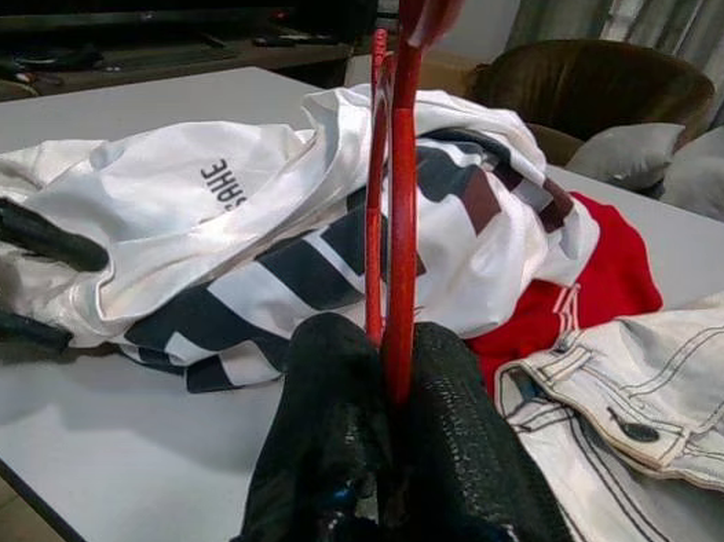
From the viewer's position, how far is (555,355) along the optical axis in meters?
0.327

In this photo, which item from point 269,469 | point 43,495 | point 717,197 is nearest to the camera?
point 269,469

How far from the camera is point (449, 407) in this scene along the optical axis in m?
0.066

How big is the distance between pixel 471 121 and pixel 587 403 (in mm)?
179

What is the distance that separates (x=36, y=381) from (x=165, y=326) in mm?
92

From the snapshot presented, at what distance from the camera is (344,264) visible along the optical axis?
0.268 metres

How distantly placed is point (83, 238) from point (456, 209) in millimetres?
197

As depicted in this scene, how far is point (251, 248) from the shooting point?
296 mm

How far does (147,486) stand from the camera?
0.822ft

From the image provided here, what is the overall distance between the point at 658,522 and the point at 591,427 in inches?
2.05

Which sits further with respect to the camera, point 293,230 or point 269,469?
point 293,230

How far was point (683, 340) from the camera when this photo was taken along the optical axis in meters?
0.338

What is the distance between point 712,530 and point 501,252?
154 mm

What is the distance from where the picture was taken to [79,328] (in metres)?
0.272

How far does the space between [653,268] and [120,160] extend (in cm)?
45.8

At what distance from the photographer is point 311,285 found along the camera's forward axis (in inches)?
10.51

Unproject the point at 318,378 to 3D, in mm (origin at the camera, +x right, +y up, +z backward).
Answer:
(-6, -14, -70)

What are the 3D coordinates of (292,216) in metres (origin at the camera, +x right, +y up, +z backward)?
(-0.038, 0.029, -0.303)

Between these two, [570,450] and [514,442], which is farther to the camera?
[570,450]

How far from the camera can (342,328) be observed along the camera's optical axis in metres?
0.082

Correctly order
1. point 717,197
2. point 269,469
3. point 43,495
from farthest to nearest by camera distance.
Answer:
point 717,197
point 43,495
point 269,469

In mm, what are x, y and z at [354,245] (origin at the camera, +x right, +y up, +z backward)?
(-4, 12, -269)

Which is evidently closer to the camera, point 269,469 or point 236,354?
point 269,469
